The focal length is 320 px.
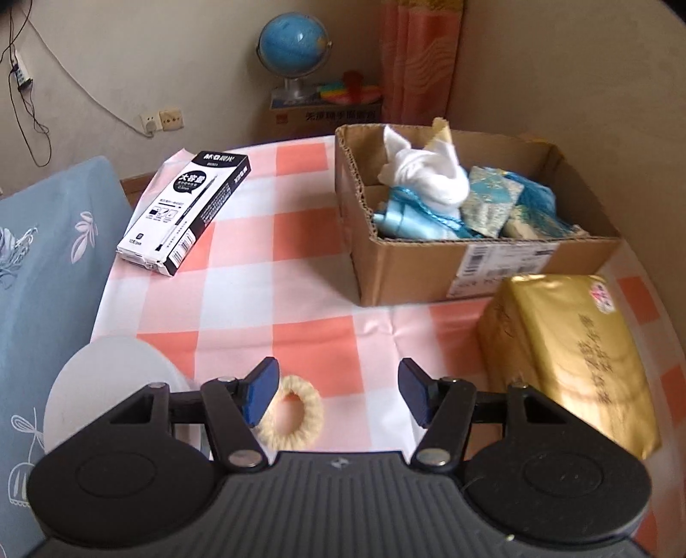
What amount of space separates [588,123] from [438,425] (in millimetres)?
479

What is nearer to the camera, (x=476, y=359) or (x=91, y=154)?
(x=476, y=359)

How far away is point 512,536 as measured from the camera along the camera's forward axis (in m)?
0.036

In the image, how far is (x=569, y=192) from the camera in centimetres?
24.6

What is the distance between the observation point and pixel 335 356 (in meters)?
0.206

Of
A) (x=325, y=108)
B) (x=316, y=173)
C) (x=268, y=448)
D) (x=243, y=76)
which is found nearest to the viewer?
(x=268, y=448)

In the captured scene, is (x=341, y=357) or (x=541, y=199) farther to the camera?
(x=541, y=199)

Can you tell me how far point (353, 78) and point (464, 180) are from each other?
3.232 feet

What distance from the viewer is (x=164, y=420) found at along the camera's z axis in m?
0.069

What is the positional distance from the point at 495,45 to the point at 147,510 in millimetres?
749

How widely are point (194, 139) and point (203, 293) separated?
1.114 metres

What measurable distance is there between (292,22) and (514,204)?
83.3 cm

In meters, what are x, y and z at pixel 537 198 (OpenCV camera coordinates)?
(0.184, -0.084, 0.246)

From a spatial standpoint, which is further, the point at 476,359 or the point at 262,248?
the point at 262,248

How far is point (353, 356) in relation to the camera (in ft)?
0.675

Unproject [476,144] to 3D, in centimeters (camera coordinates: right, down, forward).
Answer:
(12.9, -13.6, 25.8)

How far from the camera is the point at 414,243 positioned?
0.168m

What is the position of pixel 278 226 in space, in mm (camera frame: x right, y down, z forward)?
(-53, -55, 275)

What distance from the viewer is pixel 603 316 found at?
15.0 centimetres

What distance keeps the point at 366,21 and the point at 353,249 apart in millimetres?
1029

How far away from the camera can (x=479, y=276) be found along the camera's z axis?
20.1cm

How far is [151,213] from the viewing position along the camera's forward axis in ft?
0.855

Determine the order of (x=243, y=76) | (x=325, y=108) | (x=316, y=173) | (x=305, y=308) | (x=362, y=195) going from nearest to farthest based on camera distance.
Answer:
1. (x=362, y=195)
2. (x=305, y=308)
3. (x=316, y=173)
4. (x=325, y=108)
5. (x=243, y=76)
